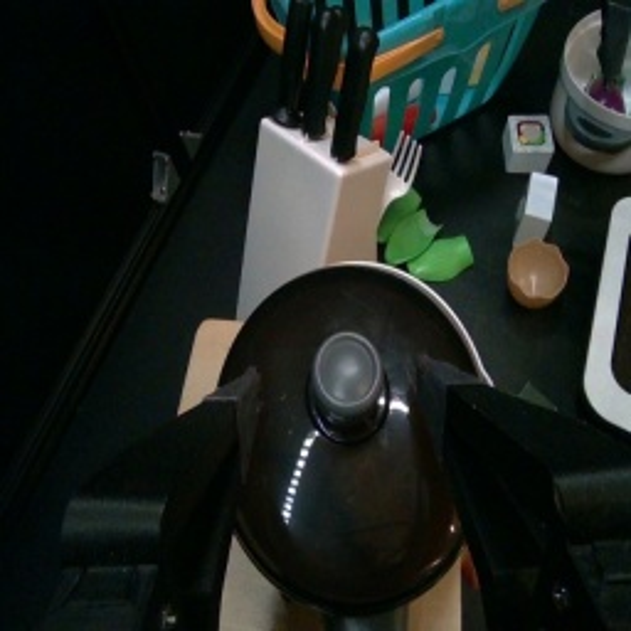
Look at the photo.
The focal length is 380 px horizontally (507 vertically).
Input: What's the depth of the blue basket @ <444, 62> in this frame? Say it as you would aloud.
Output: Thirteen inches
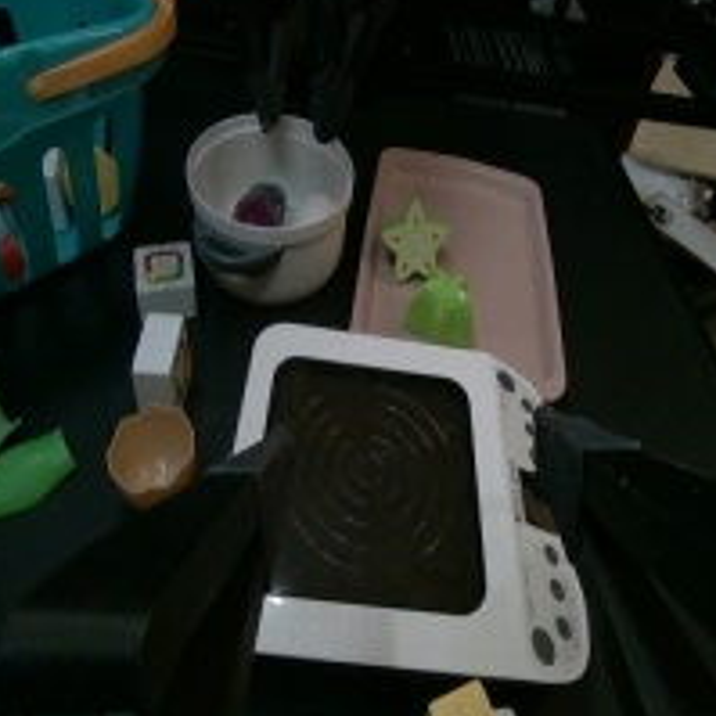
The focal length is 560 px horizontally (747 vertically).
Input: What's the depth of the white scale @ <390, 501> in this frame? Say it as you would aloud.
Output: Eleven inches
